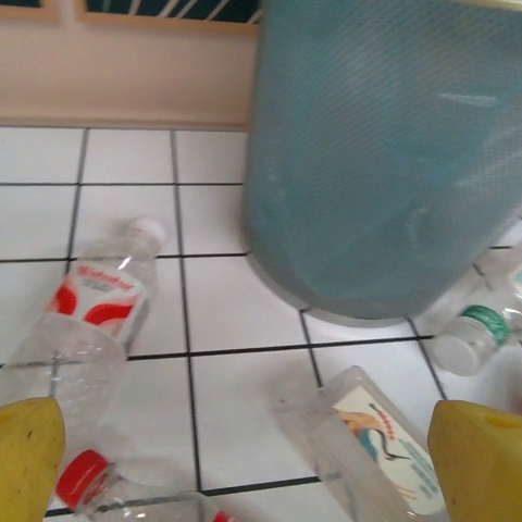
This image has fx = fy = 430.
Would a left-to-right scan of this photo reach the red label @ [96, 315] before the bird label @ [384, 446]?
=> yes
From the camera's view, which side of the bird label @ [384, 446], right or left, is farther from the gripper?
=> right
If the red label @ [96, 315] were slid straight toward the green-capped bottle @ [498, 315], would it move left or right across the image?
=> right
